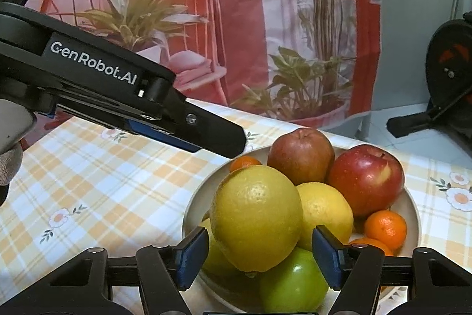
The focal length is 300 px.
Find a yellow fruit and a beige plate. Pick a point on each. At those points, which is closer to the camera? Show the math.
Yellow fruit: at (257, 208), depth: about 13.5 cm
Beige plate: at (246, 302), depth: about 18.5 cm
Compare the depths: 13.5 < 18.5
Closer to the camera: yellow fruit
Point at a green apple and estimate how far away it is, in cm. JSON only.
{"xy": [294, 287], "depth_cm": 16.9}
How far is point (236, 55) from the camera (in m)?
0.691
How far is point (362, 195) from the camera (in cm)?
21.7
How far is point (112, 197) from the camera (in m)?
0.302
